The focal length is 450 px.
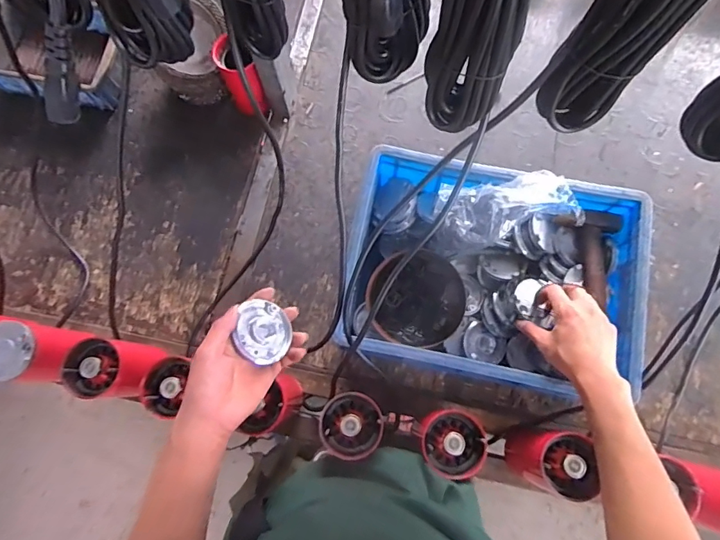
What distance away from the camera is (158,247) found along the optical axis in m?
0.779

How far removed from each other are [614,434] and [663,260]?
1.375ft

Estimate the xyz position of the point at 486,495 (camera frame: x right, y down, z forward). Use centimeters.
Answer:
(40.7, 72.9, 144.7)

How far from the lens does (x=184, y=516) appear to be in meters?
0.427

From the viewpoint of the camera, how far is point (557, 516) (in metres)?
1.418

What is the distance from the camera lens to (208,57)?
80.5 centimetres

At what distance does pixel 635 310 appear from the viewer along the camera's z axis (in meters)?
0.596

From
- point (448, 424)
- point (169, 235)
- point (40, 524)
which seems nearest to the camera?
point (448, 424)

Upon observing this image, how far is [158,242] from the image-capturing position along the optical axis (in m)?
0.783

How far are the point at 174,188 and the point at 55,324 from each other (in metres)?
0.302

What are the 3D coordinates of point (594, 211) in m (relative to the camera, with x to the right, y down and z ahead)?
(0.354, -0.088, 0.676)

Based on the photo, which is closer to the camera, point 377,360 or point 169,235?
point 377,360

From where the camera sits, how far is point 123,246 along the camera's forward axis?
778 mm

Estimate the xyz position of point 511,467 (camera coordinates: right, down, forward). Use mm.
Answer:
(234, 305, 690)

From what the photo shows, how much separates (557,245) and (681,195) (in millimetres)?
301

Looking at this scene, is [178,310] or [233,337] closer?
[233,337]

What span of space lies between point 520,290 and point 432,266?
0.437 ft

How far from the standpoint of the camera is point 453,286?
27.27 inches

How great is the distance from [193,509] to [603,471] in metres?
0.421

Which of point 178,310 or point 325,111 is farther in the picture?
point 325,111

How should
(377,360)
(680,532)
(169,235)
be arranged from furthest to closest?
(169,235) > (377,360) > (680,532)

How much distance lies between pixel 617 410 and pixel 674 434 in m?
0.310

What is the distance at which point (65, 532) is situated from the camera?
4.624 ft
